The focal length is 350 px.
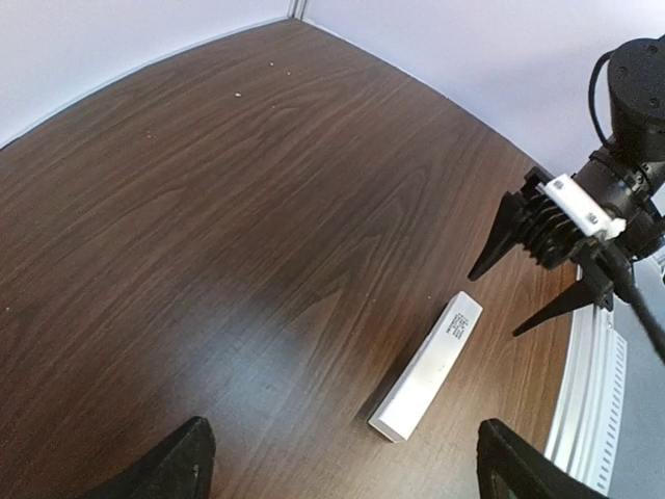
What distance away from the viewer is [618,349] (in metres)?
0.384

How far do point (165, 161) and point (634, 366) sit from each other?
0.678 metres

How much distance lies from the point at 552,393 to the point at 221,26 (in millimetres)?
764

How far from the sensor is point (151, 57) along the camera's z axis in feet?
1.436

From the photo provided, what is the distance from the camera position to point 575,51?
1.439 feet

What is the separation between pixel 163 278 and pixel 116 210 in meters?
0.093

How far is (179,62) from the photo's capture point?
0.438m

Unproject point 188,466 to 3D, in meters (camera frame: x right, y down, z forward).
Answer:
(-0.041, 0.055, 0.076)

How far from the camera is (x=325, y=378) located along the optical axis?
0.880ft

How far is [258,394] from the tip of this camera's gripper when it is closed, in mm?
173

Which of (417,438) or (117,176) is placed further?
(117,176)

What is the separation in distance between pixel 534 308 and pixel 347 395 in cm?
25.8

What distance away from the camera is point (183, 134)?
1.183 feet

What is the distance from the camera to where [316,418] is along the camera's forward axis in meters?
0.249

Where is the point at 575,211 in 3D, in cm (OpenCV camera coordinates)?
(11.8, -2.5, 14.9)

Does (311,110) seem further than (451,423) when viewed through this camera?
Yes

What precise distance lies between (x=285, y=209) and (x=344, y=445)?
22.5 centimetres

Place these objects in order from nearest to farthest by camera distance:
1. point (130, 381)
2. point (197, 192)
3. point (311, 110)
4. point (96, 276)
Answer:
point (130, 381)
point (96, 276)
point (197, 192)
point (311, 110)

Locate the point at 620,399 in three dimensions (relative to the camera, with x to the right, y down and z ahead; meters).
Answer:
(0.374, 0.186, 0.340)

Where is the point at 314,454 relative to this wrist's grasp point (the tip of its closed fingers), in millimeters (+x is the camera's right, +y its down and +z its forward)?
(-21, 92, 141)

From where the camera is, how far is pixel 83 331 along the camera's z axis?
225 millimetres

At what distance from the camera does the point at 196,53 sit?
0.463 m

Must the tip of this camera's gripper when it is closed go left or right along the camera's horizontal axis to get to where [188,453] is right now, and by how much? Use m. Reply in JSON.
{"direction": "left", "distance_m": 0.041}

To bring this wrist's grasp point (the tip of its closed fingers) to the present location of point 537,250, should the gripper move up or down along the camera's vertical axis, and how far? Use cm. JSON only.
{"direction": "up", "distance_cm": 5.8}

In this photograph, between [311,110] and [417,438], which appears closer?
[417,438]

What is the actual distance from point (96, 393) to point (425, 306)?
0.300 m

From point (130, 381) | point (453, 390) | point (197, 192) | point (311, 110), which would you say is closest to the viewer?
point (130, 381)
